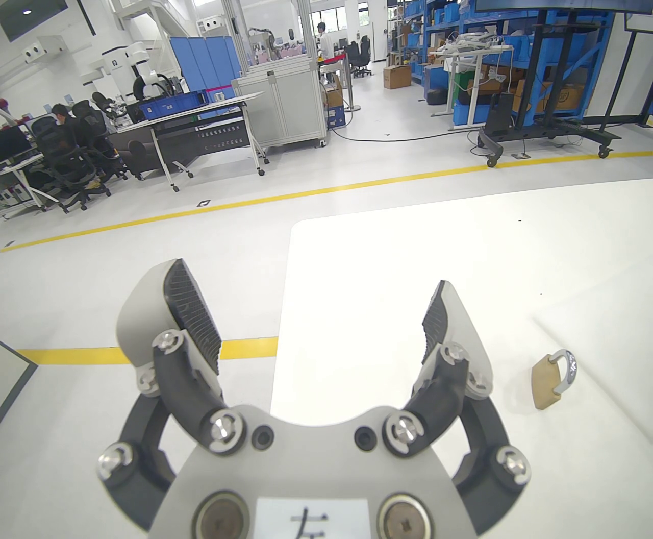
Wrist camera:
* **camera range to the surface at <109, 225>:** 2.5 meters
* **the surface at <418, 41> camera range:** 5.2 meters
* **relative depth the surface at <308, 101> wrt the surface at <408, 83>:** -2.5 meters
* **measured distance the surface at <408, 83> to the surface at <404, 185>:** 5.0 meters
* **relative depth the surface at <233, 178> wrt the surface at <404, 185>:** 0.8 meters
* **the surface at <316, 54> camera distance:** 2.5 meters
